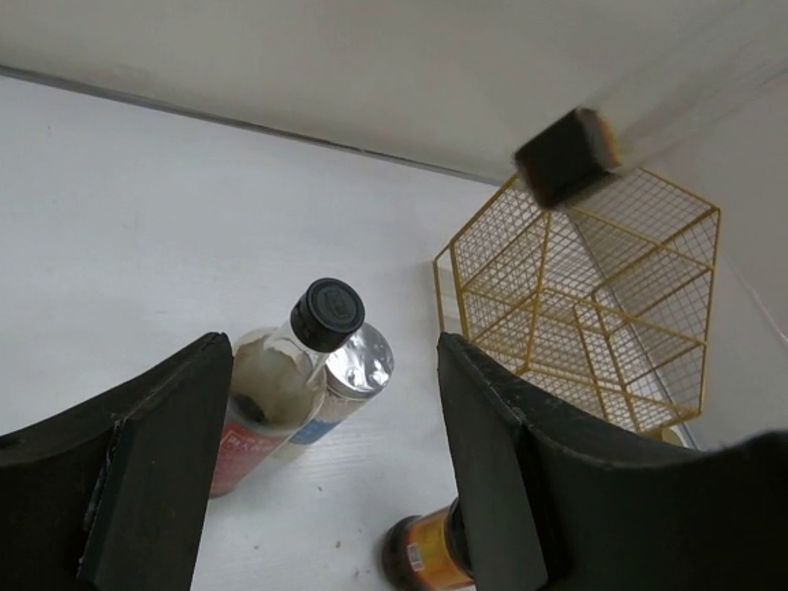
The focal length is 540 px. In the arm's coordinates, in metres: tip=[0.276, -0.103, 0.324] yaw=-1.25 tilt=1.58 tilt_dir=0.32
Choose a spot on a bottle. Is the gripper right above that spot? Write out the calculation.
Bottle: at (279, 385)
Going straight down, the gripper lands at: (143, 566)
Gap right in the picture ~ 0.030 m
Gap up in the picture ~ 0.064 m
Picture right, in the arm's axes = (cos(yaw), sin(yaw)) = (cos(-1.25), sin(-1.25)) = (0.315, -0.949)
Picture up, in the arm's axes = (-sin(yaw), cos(yaw)) = (0.949, 0.315)
Move = gap right * picture right + gap up * picture up = 0.030 * (0.315, -0.949) + 0.064 * (0.949, 0.315) = (0.070, -0.008) m
Goal = tip + move = (0.276, -0.103) + (0.070, -0.008) = (0.346, -0.111) m
Distance to move = sqrt(0.070**2 + (-0.008)**2) = 0.070 m
Lined up (within 0.02 m)? 0.070 >= 0.02, so no
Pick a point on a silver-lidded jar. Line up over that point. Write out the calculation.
Silver-lidded jar: at (358, 371)
Going straight down, the gripper lands at: (143, 566)
Gap right in the picture ~ 0.091 m
Gap up in the picture ~ 0.100 m
Picture right, in the arm's axes = (cos(yaw), sin(yaw)) = (cos(-1.25), sin(-1.25)) = (0.315, -0.949)
Picture up, in the arm's axes = (-sin(yaw), cos(yaw)) = (0.949, 0.315)
Move = gap right * picture right + gap up * picture up = 0.091 * (0.315, -0.949) + 0.100 * (0.949, 0.315) = (0.124, -0.055) m
Goal = tip + move = (0.276, -0.103) + (0.124, -0.055) = (0.400, -0.158) m
Distance to move = sqrt(0.124**2 + (-0.055)**2) = 0.136 m
Lined up before the move (within 0.02 m)? 0.136 >= 0.02, so no
